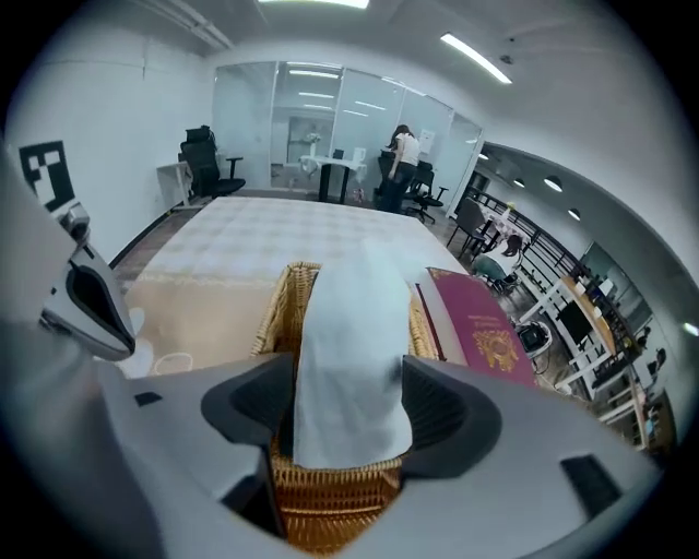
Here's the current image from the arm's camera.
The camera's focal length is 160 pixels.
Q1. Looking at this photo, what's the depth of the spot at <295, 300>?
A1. roughly 7.6 inches

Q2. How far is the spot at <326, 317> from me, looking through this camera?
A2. roughly 4.1 inches

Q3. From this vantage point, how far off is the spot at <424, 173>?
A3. roughly 111.4 inches

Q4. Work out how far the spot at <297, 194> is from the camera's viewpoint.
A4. roughly 111.7 inches

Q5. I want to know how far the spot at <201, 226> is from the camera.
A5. roughly 13.4 inches

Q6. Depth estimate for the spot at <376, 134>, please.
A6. roughly 95.2 inches

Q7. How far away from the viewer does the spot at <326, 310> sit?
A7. roughly 4.2 inches

